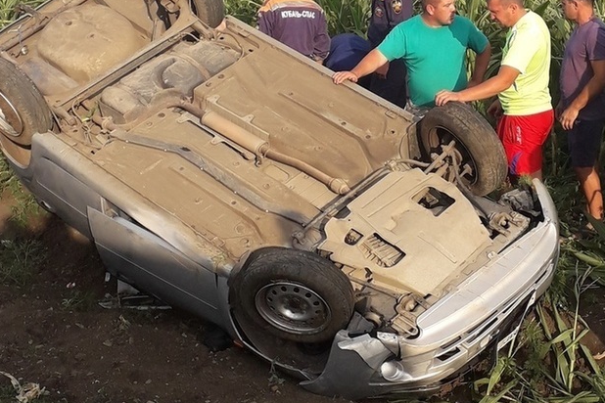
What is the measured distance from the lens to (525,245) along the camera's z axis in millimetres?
5066

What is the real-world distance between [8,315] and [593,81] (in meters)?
4.14

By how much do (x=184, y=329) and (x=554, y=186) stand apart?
3029 millimetres

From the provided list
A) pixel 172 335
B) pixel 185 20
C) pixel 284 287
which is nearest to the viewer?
pixel 284 287

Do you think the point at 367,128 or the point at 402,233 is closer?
the point at 402,233

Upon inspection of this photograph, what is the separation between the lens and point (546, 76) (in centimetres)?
609

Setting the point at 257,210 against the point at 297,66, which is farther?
the point at 297,66

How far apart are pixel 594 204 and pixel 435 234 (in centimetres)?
169

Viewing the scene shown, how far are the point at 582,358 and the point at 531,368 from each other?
328 millimetres

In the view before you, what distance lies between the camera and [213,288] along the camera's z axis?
5103 millimetres

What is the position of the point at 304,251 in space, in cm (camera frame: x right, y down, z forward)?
(2, 26, 475)

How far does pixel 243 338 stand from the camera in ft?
17.0

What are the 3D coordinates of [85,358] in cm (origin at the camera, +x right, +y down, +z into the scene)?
(-127, 93, 553)

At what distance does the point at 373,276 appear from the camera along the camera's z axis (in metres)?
4.91

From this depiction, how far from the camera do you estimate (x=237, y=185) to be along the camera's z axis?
5540 mm

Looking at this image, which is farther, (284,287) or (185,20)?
(185,20)

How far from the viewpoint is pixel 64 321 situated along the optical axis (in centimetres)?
604

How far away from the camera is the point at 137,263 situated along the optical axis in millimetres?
5494

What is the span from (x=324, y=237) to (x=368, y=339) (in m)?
0.81

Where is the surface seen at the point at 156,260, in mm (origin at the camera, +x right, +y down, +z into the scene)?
(-835, 341, 5343)

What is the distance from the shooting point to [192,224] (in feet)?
17.5

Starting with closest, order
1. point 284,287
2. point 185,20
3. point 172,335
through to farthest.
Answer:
1. point 284,287
2. point 172,335
3. point 185,20

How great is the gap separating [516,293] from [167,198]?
2130 millimetres
